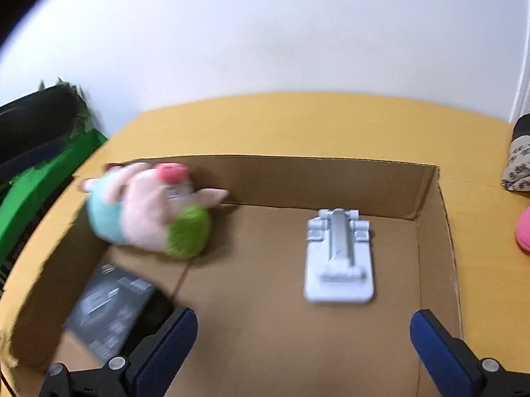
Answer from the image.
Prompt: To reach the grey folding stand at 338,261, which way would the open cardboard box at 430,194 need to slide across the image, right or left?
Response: Left.

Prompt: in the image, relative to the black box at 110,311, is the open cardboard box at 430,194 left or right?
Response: Right.

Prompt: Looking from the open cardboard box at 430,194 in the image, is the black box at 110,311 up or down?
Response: Down.

